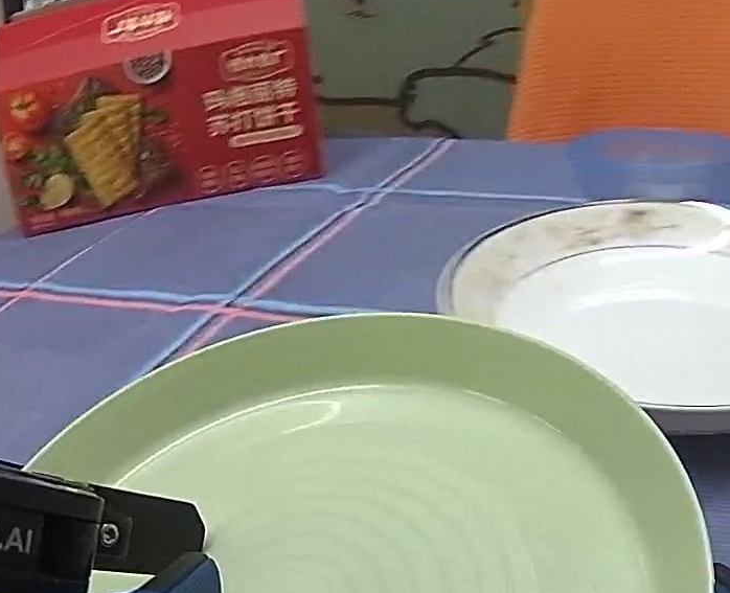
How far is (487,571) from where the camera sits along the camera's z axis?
0.142 meters

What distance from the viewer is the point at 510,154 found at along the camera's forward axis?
525 mm

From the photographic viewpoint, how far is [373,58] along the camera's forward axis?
1570 millimetres

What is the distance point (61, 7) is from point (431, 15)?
109.1 cm

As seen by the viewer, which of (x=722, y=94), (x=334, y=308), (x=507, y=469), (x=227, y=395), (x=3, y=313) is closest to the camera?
(x=507, y=469)

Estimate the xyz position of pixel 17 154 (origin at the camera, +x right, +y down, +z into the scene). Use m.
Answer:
(-0.239, -0.100, 0.492)

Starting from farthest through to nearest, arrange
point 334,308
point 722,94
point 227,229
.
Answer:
point 722,94
point 227,229
point 334,308

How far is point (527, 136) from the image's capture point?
3.051 feet

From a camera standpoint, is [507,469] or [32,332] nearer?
[507,469]

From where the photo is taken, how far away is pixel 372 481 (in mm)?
168

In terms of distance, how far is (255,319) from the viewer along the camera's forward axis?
348 mm

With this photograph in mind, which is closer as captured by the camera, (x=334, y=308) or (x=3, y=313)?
(x=334, y=308)

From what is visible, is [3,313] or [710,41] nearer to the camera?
[3,313]

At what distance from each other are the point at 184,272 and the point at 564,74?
646 millimetres

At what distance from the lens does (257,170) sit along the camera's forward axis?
0.520 meters

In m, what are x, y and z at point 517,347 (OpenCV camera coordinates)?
(0.034, 0.011, 0.175)

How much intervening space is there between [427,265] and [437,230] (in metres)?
0.042

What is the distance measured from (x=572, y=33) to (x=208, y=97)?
1.829 ft

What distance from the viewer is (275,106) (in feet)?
1.654

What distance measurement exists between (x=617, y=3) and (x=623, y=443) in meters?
0.842

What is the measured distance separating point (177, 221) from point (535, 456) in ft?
1.229

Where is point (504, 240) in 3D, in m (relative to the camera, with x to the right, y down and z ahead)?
(0.058, -0.024, 0.324)

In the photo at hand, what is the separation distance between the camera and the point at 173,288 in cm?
39.3
